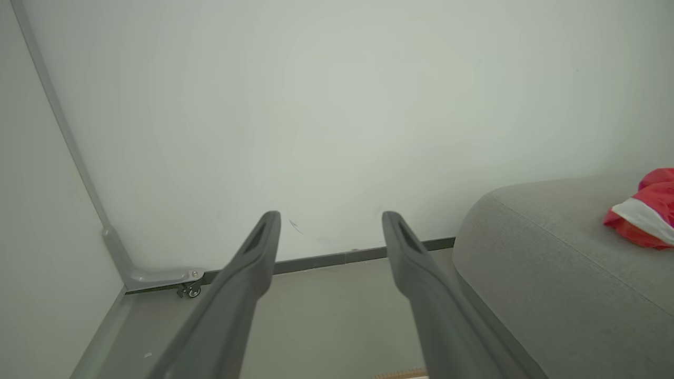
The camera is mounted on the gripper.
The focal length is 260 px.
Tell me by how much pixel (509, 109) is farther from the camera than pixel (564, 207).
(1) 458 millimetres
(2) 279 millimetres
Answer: 2
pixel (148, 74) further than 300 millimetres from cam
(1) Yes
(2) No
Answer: 1
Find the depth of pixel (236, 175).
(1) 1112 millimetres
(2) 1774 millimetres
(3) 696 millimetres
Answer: 3
